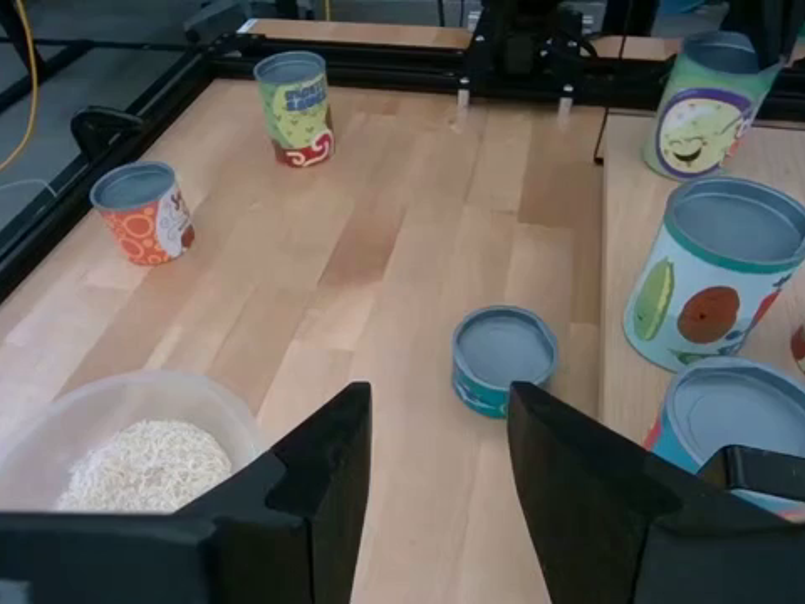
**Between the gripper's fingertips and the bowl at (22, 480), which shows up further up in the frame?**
The gripper's fingertips are further up in the frame.

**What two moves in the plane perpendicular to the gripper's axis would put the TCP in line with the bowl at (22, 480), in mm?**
Shift 206 millimetres left and 130 millimetres down.

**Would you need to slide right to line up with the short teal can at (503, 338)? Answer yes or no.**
yes

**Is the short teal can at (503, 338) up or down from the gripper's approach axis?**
It's down.

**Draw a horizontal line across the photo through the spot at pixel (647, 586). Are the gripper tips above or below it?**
The gripper tips appear above the spot at pixel (647, 586) in the photo.

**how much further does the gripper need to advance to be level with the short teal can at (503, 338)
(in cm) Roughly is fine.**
Looks like 22 centimetres.

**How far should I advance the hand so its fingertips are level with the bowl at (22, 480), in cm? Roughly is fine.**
About 14 centimetres along the axis.

